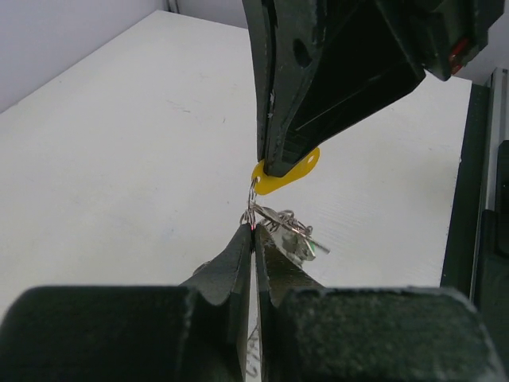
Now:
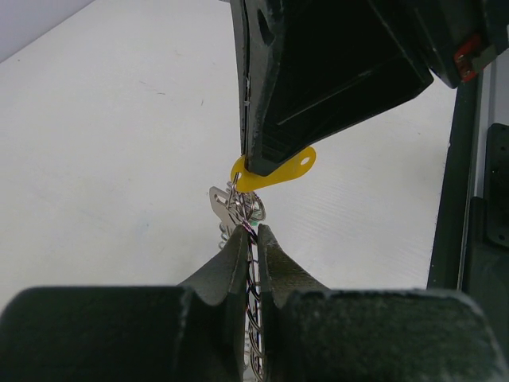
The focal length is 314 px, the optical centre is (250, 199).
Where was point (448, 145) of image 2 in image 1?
[460, 160]
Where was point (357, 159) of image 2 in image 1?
[370, 173]
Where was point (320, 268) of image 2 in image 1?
[334, 274]
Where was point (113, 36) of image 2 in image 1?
[143, 60]
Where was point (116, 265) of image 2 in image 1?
[142, 266]
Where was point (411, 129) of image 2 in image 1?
[423, 145]
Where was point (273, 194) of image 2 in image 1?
[290, 204]
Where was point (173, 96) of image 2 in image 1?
[197, 114]
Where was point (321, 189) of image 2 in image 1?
[335, 200]
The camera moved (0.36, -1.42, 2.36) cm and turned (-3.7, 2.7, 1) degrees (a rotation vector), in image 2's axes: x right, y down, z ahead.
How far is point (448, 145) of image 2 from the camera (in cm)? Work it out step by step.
In image 1: (460, 160)
Lens distortion: too large to triangulate
Depth ≈ 42.3 cm
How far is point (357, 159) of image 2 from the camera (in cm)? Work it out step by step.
In image 1: (370, 173)
Lens distortion: small
With the camera's turn undone = (370, 173) rotated by (3.7, -2.7, -1) degrees = (354, 151)
Disparity in y = 151 - 159 = -8 px, too small to triangulate
Depth ≈ 40.8 cm
